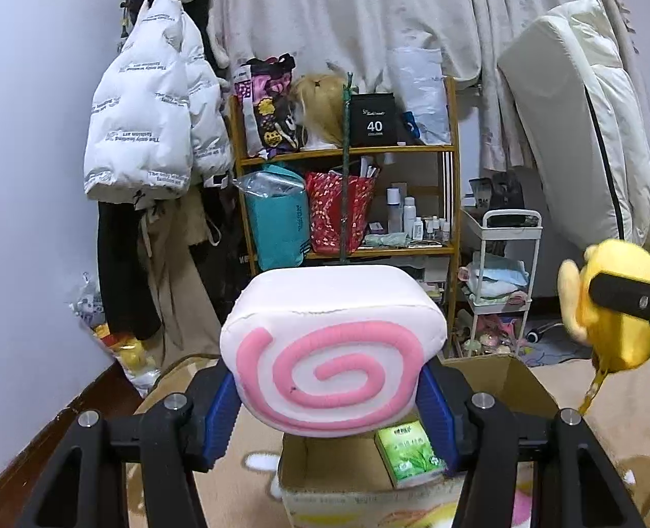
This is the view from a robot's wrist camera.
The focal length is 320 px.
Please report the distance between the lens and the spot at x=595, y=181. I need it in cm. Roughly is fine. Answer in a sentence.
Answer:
The depth is 54 centimeters.
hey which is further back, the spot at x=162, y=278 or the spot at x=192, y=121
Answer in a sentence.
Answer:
The more distant is the spot at x=162, y=278.
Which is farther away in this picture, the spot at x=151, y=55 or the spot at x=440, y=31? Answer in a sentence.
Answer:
The spot at x=440, y=31 is farther.
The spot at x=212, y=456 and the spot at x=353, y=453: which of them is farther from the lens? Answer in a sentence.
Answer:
It would be the spot at x=353, y=453.
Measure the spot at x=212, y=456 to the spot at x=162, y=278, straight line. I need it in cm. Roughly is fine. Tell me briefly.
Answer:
102 centimeters
